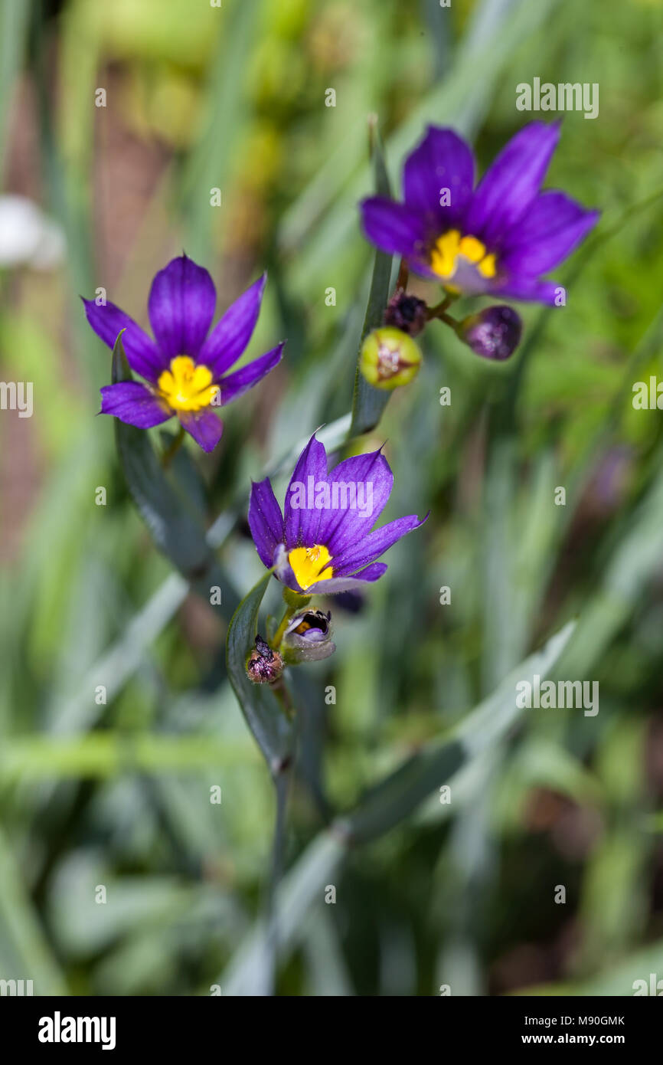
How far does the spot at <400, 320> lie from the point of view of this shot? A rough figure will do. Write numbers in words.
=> one hundred four millimetres
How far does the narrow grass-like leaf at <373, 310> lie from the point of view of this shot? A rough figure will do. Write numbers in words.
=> one hundred five millimetres
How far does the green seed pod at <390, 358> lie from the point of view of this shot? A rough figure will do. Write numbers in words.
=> one hundred one millimetres
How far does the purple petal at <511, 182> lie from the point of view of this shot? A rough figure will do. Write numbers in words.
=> one hundred twelve millimetres
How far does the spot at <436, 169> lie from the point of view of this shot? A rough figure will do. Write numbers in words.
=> one hundred ten millimetres
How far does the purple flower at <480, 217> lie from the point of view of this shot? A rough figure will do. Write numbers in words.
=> one hundred fourteen millimetres
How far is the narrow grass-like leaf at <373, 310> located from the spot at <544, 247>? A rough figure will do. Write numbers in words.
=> sixteen millimetres
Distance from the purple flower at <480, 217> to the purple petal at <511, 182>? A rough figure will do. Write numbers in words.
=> four millimetres
